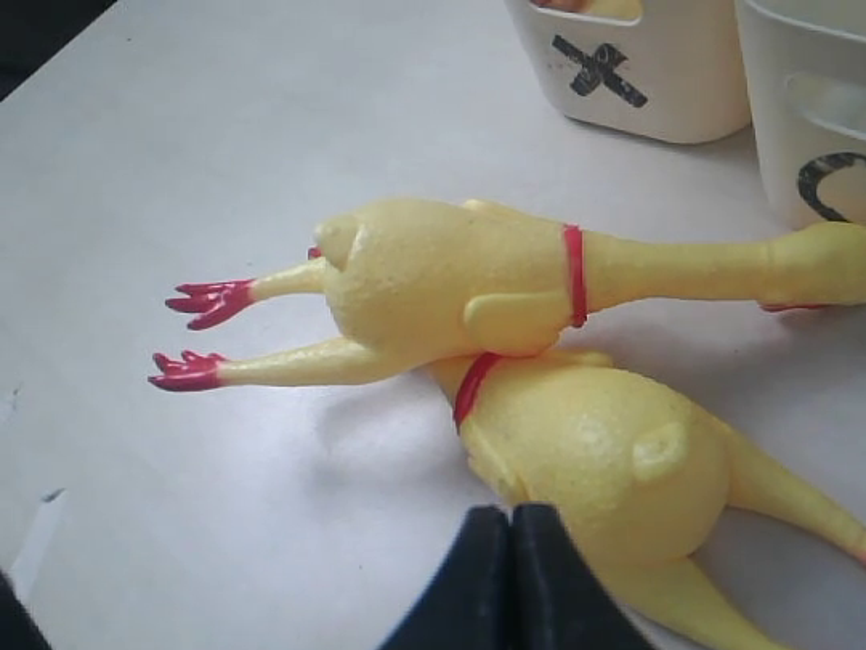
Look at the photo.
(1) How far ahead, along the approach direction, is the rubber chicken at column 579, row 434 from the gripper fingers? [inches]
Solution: 7.2 inches ahead.
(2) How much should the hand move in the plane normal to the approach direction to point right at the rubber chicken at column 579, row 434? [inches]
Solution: It's 1.2 inches to the right and 2.7 inches down.
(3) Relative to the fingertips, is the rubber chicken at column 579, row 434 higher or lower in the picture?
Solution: The rubber chicken at column 579, row 434 is higher in the picture.
